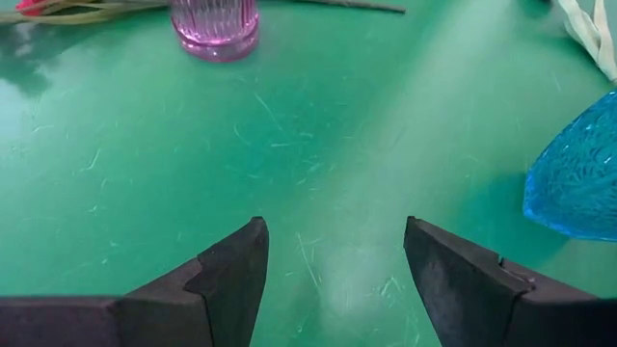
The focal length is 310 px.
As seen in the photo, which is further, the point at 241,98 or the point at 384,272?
the point at 241,98

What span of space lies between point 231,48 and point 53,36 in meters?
0.134

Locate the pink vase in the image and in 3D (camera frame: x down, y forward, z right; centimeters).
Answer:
(214,22), at (-10.5, 21.2, -6.6)

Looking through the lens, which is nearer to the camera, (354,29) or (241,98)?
(241,98)

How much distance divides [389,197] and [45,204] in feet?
0.704

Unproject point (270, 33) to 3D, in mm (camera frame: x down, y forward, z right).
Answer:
(-121, 263, -35)

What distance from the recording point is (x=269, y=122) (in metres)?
0.227

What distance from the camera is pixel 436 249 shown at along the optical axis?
8.5cm

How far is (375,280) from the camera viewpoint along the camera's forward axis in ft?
0.630

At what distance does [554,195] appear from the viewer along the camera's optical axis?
0.192m

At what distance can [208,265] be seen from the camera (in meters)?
0.070

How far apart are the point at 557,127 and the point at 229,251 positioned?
0.992 feet

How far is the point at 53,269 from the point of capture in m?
0.170

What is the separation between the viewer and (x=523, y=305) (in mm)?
55

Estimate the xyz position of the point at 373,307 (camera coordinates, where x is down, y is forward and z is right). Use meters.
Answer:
(0.078, 0.185, 0.037)

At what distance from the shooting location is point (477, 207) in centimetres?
22.2

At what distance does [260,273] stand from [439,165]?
0.182m

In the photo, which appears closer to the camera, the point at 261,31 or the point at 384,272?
the point at 384,272
